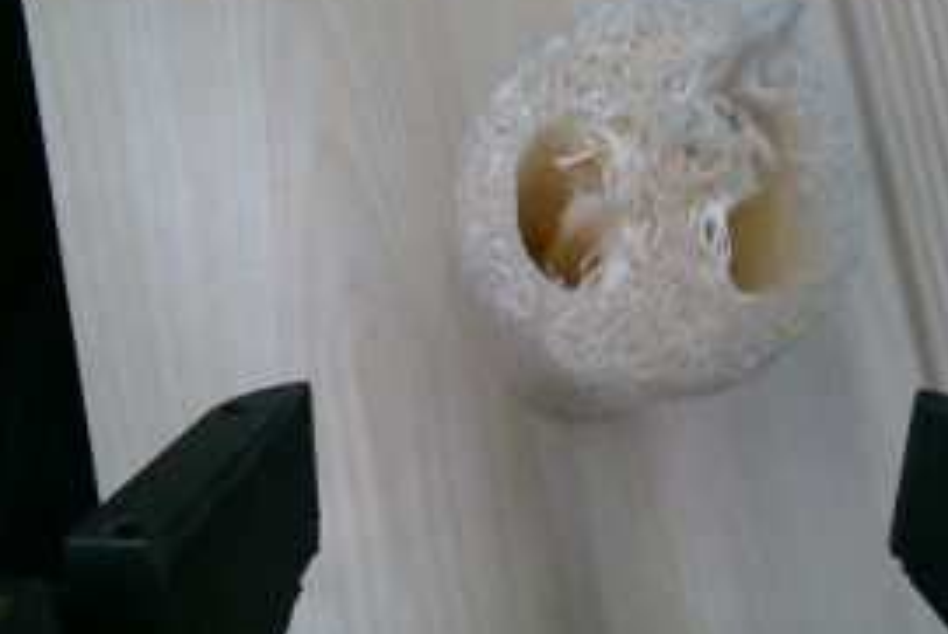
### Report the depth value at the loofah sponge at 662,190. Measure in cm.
11.3 cm.

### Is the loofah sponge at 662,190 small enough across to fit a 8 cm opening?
yes

